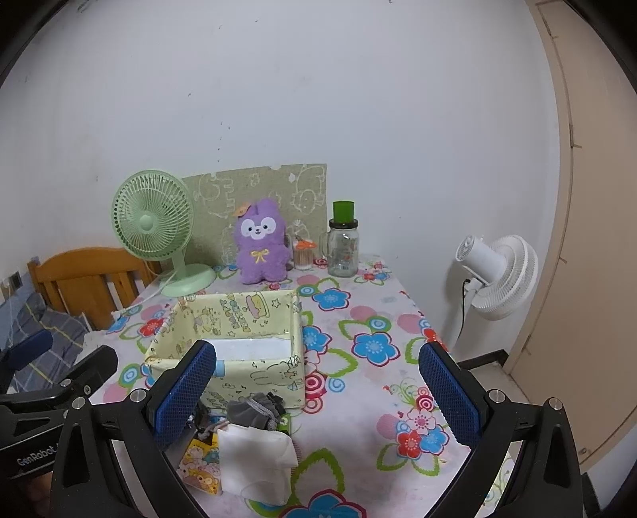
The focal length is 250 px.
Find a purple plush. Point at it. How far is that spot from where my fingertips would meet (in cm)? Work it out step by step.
Where the fingertips would meet: at (318, 340), depth ≈ 12.9 cm
Purple plush: at (263, 243), depth ≈ 59.3 cm
Ahead = object depth − fingertip depth = 59.3 − 12.9 = 46.4 cm
Right of the fingertips ≈ -13.3 cm
Down from the fingertips ≈ -10.9 cm
Straight-line distance = √(ahead² + right² + down²) = √(46.4² + (-13.3)² + (-10.9)²) = 49.5 cm
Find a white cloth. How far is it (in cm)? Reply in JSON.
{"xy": [255, 458], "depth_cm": 17.2}
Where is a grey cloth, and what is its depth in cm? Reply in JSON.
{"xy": [255, 411], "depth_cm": 22.7}
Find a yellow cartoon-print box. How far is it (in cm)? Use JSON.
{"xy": [255, 379], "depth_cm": 24.8}
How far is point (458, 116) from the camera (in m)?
0.574
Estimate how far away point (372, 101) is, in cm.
55.7
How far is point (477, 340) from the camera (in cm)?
101.3
